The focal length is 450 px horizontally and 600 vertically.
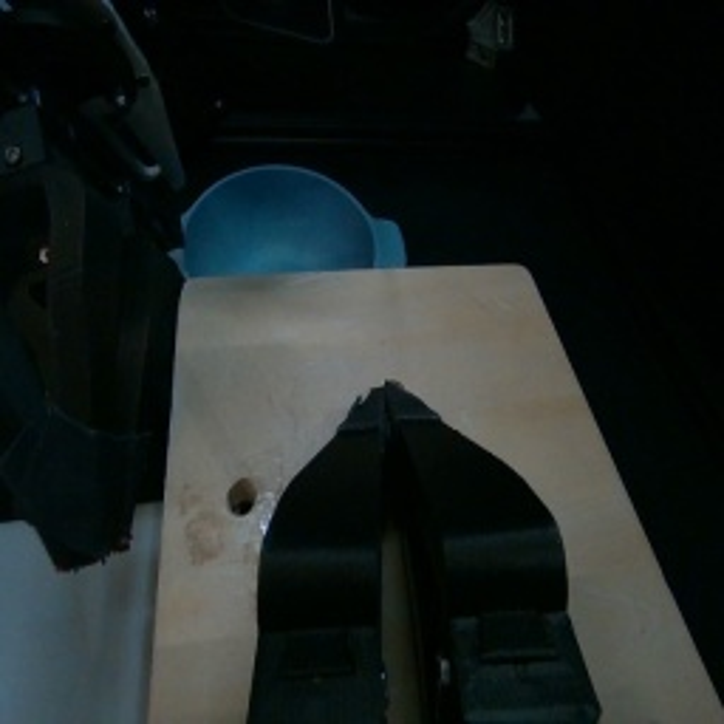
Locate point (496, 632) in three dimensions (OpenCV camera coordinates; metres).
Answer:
(0.022, 0.032, 0.072)

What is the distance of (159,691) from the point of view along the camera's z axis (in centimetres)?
9.9

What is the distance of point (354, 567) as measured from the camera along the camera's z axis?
73mm

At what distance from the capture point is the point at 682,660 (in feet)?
0.37

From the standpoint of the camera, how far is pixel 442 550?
7.5 cm

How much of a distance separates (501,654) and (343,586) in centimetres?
2.6

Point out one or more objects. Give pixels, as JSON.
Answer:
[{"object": "pale wooden board", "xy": [479, 369]}, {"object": "blue bowl", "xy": [284, 227]}]

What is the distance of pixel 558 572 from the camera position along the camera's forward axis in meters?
0.07

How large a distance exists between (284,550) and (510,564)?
3.7 centimetres

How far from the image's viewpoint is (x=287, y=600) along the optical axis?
7.2 cm

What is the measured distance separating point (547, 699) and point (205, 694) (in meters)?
0.07

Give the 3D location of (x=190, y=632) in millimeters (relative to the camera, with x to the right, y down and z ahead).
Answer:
(-41, 47, 106)

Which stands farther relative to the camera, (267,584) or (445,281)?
(445,281)

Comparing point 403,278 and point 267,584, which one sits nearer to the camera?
point 267,584

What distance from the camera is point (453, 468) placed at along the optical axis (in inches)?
3.69

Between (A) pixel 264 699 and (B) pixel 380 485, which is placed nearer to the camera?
(A) pixel 264 699

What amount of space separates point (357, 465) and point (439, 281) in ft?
0.31

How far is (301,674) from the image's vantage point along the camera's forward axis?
0.225 feet
